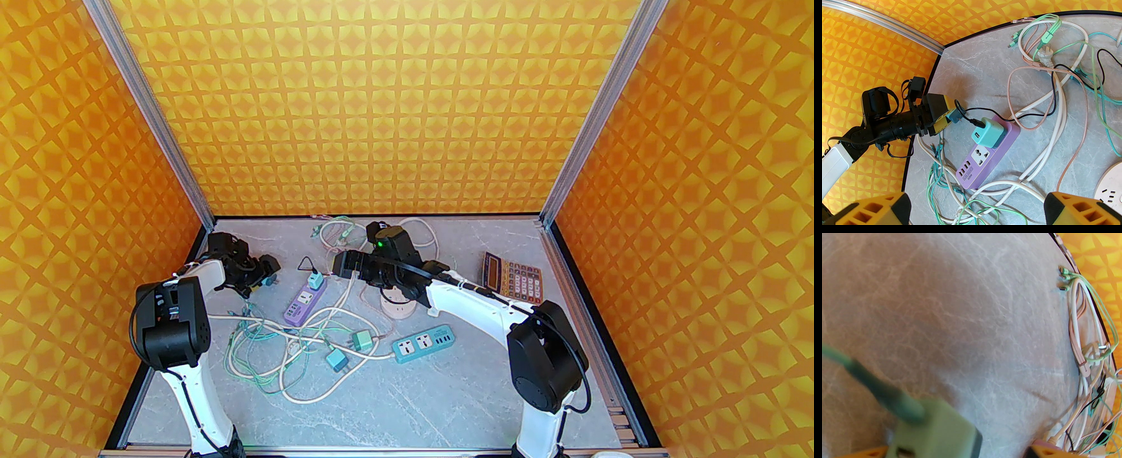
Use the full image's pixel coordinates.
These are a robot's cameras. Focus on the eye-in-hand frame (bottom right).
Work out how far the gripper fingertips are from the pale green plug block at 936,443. It measures 0.022 m.
